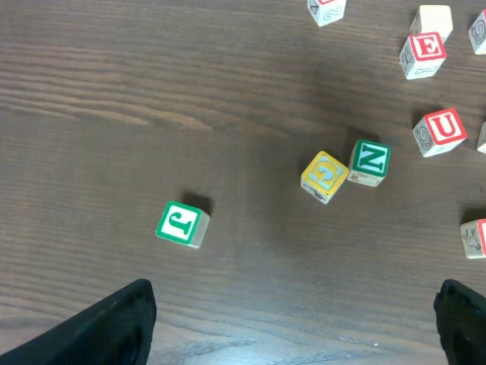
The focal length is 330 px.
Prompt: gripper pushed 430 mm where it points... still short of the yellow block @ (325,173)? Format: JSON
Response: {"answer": false}

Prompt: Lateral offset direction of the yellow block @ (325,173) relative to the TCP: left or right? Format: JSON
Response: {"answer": "right"}

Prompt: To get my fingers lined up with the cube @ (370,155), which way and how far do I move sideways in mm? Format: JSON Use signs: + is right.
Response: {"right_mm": 65}

